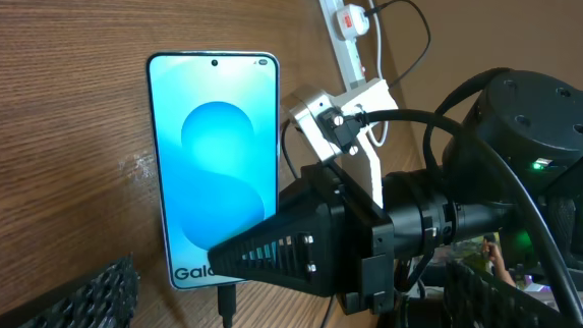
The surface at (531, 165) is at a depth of 160 millimetres.
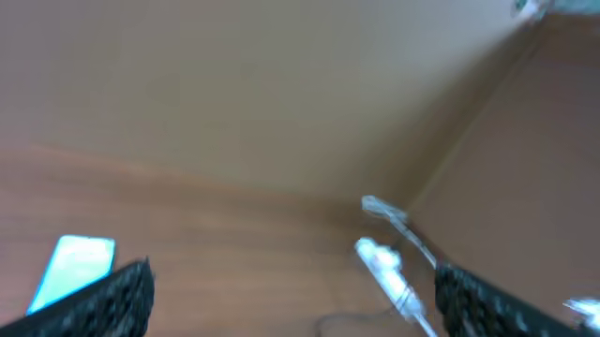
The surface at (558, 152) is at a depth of 785 millimetres.
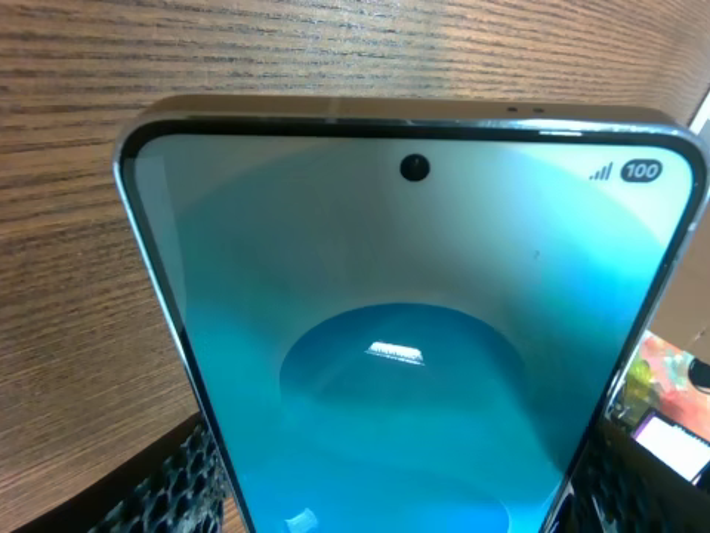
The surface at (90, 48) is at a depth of 79 millimetres.
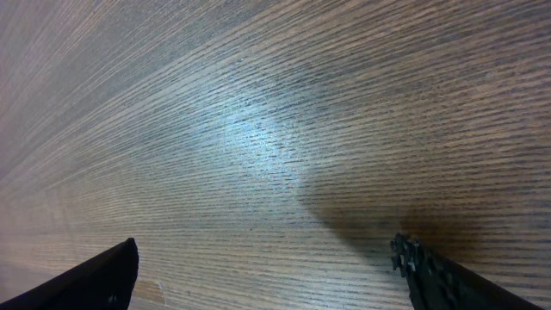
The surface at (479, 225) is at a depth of 93 millimetres.
